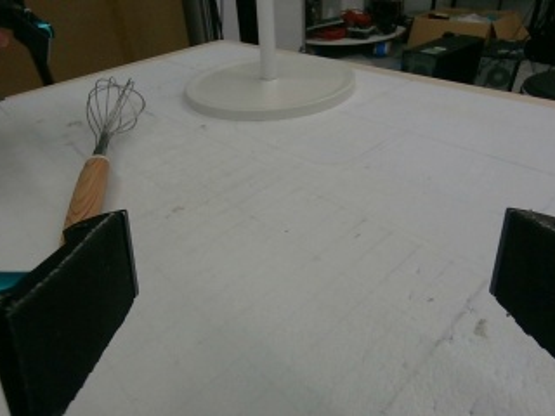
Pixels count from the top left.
Measured in 3D, the distance from the spot at [255, 188] to the spot at [370, 305] is 13.2cm.
The camera is separated from the whisk near [99, 151] by 32.9cm.
In this image, the depth of the spot at [391, 345] is roughly 17.0cm.
Relative to the camera, the spot at [370, 305] sits at a depth of 18.9cm.
The spot at [519, 226] lies at roughly 8.2cm from the camera.
